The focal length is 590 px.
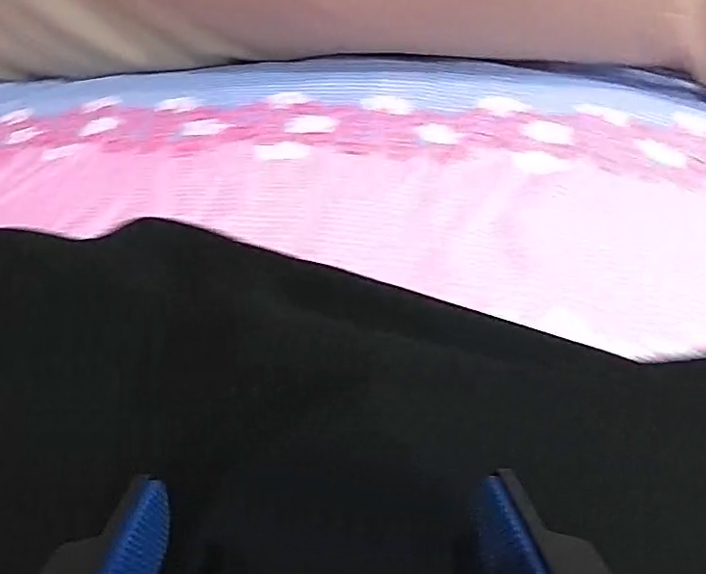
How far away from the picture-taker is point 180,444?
184 millimetres

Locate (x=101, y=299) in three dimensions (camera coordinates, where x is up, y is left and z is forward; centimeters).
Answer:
(-0.4, 10.4, 23.1)

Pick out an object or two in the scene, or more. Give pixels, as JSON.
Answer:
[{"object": "black pants", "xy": [282, 422]}]

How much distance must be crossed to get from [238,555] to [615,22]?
54.2 cm

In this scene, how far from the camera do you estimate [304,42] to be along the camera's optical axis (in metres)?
0.558

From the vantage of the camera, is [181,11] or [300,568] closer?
[300,568]

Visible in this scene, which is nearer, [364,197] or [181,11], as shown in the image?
[364,197]

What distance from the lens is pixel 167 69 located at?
1.991ft

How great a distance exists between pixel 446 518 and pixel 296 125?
1.267 ft

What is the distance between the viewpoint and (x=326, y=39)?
54.9 cm

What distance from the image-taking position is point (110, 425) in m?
0.190

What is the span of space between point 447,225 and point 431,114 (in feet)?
0.618

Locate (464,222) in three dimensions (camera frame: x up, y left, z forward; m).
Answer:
(0.039, -0.068, 0.357)

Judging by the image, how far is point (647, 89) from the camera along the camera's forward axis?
1.791 feet

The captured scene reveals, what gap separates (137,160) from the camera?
438mm

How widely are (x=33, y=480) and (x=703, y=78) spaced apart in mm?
658

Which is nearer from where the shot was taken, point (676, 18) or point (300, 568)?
point (300, 568)

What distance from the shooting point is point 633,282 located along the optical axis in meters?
0.314
